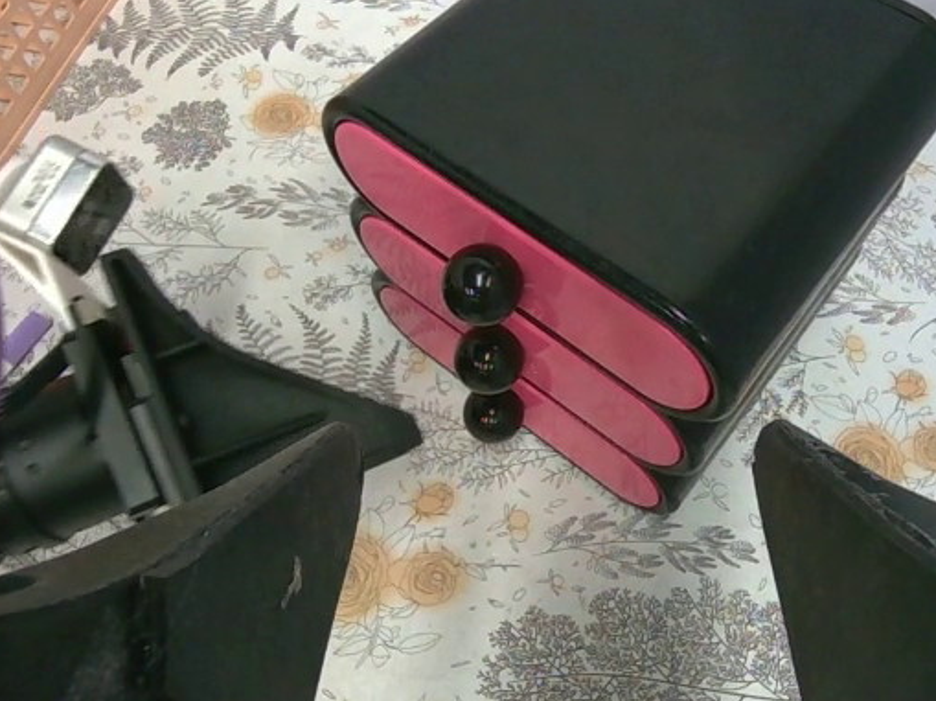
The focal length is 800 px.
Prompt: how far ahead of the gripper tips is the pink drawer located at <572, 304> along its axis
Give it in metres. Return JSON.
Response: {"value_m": 0.111}

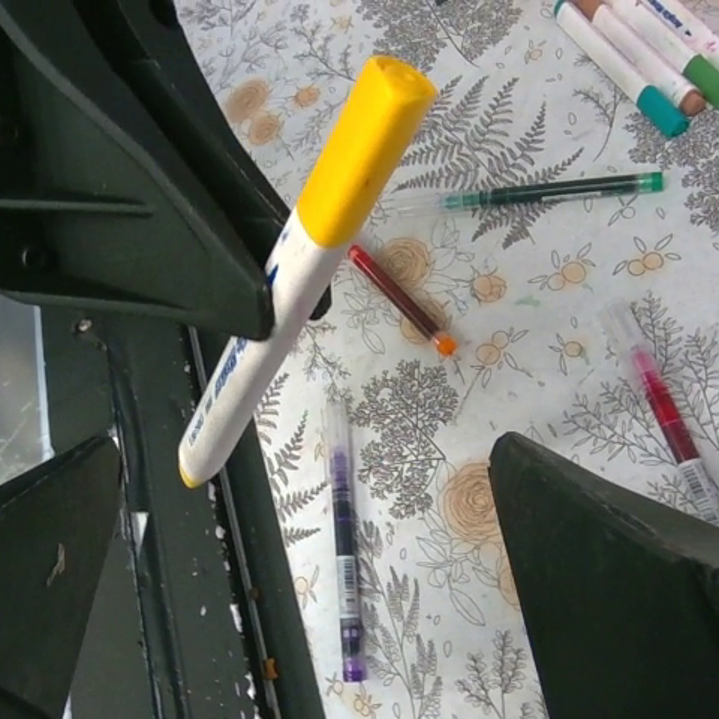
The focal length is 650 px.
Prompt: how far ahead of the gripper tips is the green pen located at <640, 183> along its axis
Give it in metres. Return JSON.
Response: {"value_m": 0.202}

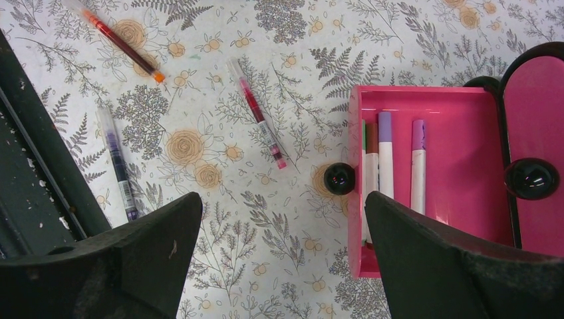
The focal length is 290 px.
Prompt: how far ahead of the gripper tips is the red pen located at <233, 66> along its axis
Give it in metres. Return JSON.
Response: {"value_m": 0.216}

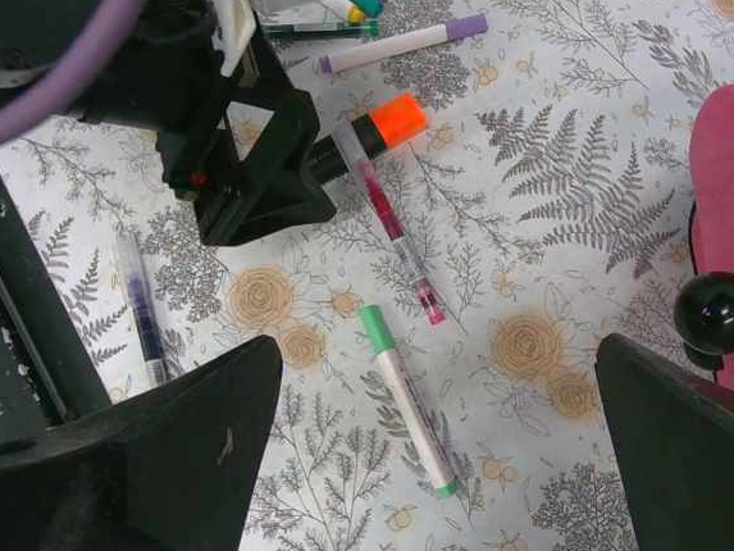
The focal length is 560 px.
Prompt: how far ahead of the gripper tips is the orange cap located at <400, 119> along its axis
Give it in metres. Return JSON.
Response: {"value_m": 0.237}

